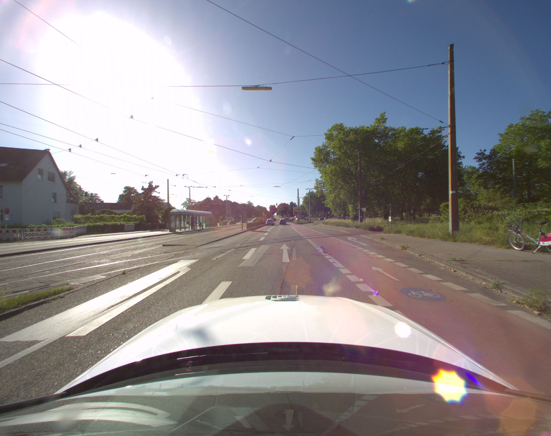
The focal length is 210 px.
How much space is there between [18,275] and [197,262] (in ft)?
16.0

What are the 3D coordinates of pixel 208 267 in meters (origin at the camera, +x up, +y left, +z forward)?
(-1.60, 2.29, 6.66)

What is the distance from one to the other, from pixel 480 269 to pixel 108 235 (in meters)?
30.5

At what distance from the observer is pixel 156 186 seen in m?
46.7

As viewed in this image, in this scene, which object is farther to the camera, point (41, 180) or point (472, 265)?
point (41, 180)

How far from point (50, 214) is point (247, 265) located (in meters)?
38.6

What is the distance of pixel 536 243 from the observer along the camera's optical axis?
679 cm

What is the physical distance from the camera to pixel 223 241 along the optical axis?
47.2 feet

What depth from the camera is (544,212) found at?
36.3 ft

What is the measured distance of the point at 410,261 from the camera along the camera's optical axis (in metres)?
7.03

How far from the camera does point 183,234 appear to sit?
74.1 feet

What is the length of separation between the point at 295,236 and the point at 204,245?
755 cm

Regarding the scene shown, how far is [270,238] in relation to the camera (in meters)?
15.2

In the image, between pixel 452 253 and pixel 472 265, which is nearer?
pixel 472 265

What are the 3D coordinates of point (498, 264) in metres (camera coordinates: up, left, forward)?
(-1.31, -6.15, 5.78)

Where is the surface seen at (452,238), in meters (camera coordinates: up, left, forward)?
(-1.10, -8.72, 10.40)

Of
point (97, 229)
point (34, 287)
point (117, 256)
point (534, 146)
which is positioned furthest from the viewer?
point (534, 146)

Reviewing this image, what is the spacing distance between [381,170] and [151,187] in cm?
4508

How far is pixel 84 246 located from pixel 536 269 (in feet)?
66.3

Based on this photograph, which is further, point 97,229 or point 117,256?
point 97,229

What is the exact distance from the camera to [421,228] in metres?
13.6

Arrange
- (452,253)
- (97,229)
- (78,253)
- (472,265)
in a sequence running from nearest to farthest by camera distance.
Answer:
(472,265) < (452,253) < (78,253) < (97,229)

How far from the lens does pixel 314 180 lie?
38506 millimetres
